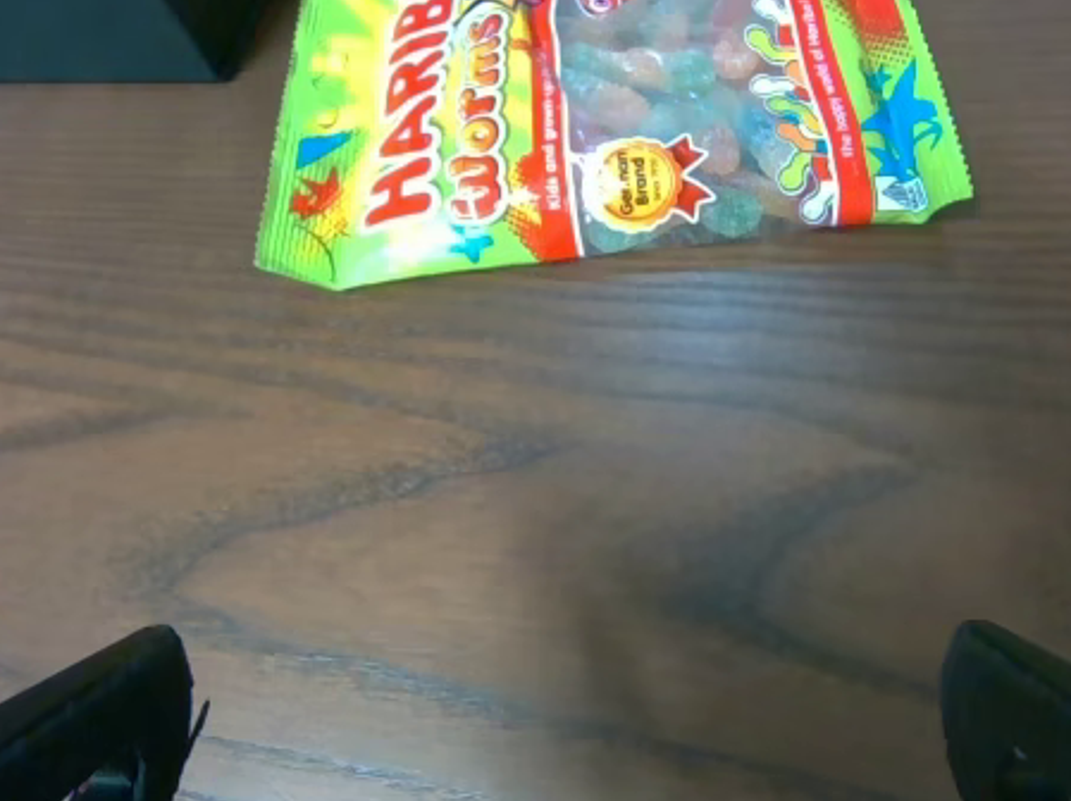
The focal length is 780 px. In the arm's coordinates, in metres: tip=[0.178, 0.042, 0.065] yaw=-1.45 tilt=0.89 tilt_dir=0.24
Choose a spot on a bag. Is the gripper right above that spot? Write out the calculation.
Bag: pixel (537, 118)
Going straight down, the gripper lands at: (611, 726)
Offset right in the picture ≈ -0.014 m
Offset up in the picture ≈ 0.154 m
Picture right, in the arm's axes = (cos(yaw), sin(yaw)) = (cos(-1.45), sin(-1.45)) = (0.121, -0.993)
Picture up, in the arm's axes = (-sin(yaw), cos(yaw)) = (0.993, 0.121)
Move = offset right × picture right + offset up × picture up = -0.014 × (0.121, -0.993) + 0.154 × (0.993, 0.121) = (0.151, 0.033) m
Goal = tip + move = (0.178, 0.042) + (0.151, 0.033) = (0.329, 0.075) m
Distance to move = √(0.151² + 0.033²) = 0.155 m
Lined up (within 0.02 m)? 0.155 ≥ 0.02, so no
